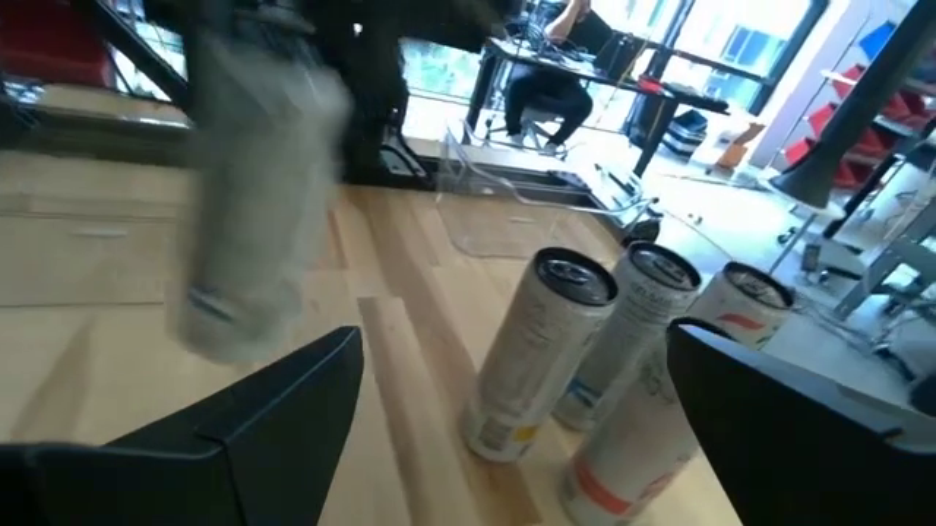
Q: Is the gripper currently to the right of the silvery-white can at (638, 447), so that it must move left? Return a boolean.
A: False
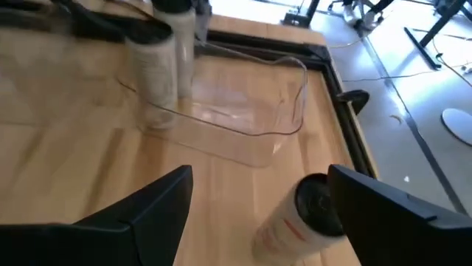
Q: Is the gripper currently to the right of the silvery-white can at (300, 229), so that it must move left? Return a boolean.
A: False
